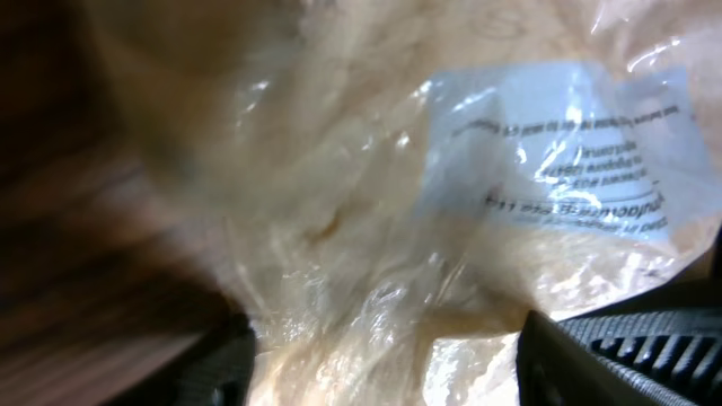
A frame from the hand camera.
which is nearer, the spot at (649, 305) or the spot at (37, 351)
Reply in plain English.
The spot at (37, 351), I think.
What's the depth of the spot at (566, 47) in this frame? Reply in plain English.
Roughly 8.7 cm.
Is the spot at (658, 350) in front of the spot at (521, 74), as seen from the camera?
no
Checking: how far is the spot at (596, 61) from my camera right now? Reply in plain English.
Looks like 9.3 cm.
